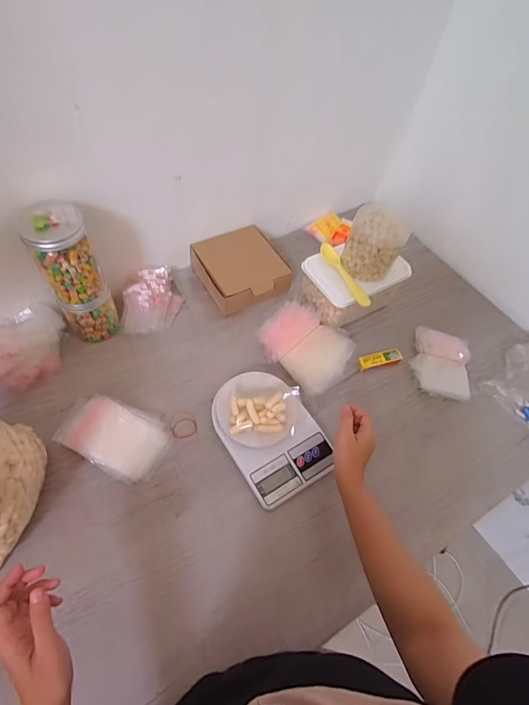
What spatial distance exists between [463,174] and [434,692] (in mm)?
898

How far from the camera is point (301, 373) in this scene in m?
0.69

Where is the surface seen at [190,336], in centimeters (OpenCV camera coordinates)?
(-15.3, -2.8, 72.7)

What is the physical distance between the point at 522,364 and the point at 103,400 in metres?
0.80

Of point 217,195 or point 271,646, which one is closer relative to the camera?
point 271,646

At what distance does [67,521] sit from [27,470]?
0.411ft

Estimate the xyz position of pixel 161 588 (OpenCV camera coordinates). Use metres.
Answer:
(-0.148, 0.338, 0.480)

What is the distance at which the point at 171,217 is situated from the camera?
795mm

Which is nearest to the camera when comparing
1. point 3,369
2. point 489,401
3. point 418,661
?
point 418,661

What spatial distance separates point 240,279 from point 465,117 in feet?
1.77

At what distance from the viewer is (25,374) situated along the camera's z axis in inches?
24.45

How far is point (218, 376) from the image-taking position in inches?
26.91

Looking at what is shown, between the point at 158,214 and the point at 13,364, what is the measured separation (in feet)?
1.36

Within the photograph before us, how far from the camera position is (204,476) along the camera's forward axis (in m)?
0.58

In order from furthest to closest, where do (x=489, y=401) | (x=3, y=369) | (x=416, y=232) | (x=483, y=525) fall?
(x=483, y=525)
(x=416, y=232)
(x=489, y=401)
(x=3, y=369)

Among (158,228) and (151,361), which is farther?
(158,228)

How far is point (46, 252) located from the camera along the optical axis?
52.3 cm

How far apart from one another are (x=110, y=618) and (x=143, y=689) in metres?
0.09

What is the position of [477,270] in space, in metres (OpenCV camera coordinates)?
(0.491, -0.187, 0.914)

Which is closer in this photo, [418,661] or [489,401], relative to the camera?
[418,661]

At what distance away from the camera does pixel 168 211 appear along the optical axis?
792mm

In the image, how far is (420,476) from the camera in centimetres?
64.2

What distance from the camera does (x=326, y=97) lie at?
80.7cm
